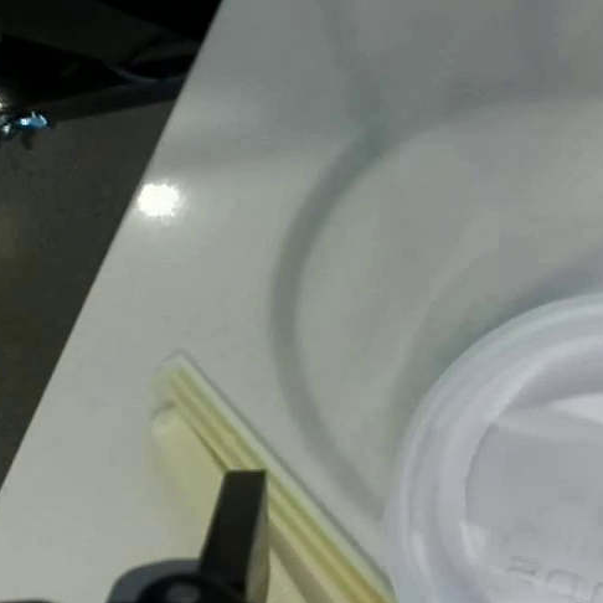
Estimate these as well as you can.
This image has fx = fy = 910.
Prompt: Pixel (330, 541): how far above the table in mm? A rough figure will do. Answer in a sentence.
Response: It's 0 millimeters up.

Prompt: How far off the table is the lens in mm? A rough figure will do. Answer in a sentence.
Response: The camera is at 195 millimeters.

